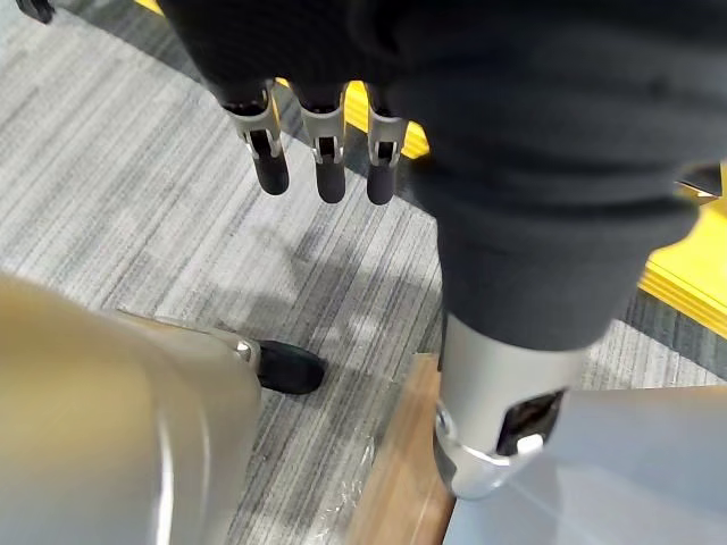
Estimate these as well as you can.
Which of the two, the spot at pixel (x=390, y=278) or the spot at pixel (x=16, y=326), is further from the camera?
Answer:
spot at pixel (x=390, y=278)
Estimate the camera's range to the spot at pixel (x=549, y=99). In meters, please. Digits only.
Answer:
0.049
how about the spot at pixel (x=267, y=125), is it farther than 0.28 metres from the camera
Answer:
Nope
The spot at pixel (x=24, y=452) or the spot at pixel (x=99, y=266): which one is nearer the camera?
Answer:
spot at pixel (x=24, y=452)
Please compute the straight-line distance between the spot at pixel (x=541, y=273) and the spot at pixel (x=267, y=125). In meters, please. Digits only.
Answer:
0.121
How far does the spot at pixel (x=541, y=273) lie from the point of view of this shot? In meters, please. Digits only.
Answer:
0.064
